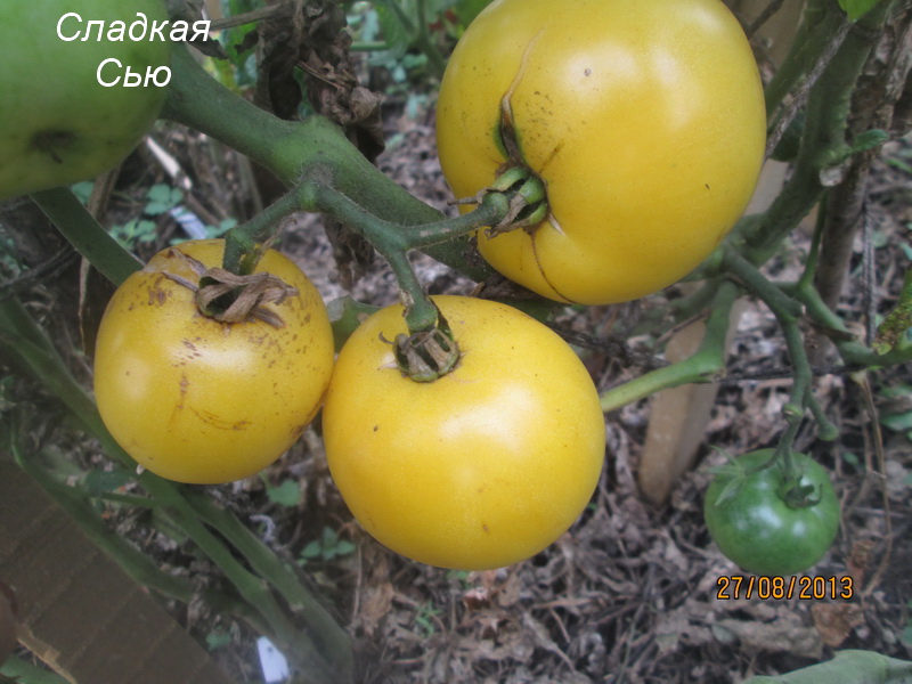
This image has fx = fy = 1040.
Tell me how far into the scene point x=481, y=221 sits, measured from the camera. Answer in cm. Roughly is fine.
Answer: 25
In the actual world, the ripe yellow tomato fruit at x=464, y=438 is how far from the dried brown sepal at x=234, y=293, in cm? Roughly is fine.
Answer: 6
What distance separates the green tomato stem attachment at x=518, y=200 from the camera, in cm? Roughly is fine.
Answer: 25
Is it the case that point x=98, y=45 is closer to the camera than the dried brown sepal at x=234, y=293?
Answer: Yep
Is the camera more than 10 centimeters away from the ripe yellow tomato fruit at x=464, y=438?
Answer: Yep
